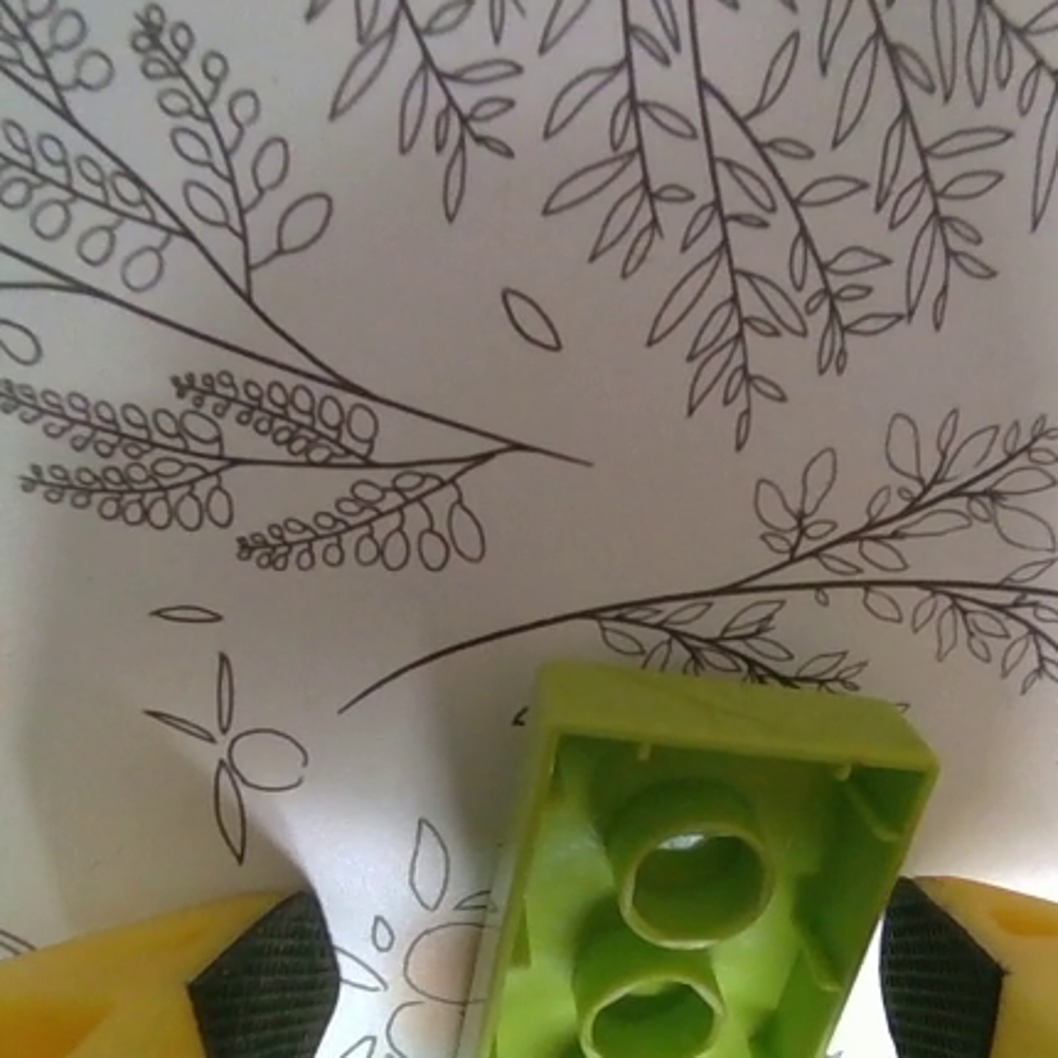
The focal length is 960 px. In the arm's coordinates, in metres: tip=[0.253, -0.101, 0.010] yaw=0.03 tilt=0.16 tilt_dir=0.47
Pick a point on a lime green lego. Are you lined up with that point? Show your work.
Lime green lego: pixel (712, 835)
Where the gripper would land: (600, 922)
Error right in the picture ≈ 0.008 m
Error up in the picture ≈ 0.016 m
Picture right, in the arm's axes = (cos(yaw), sin(yaw)) = (cos(0.03), sin(0.03)) = (1.000, 0.030)
Picture up, in the arm's axes = (-sin(yaw), cos(yaw)) = (-0.030, 1.000)
Move = error right × picture right + error up × picture up = 0.008 × (1.000, 0.030) + 0.016 × (-0.030, 1.000) = (0.008, 0.016) m
Goal = tip + move = (0.253, -0.101) + (0.008, 0.016) = (0.261, -0.085) m
Distance to move = √(0.008² + 0.016²) = 0.018 m
Lined up (within 0.02 m)? 0.018 < 0.02, so yes
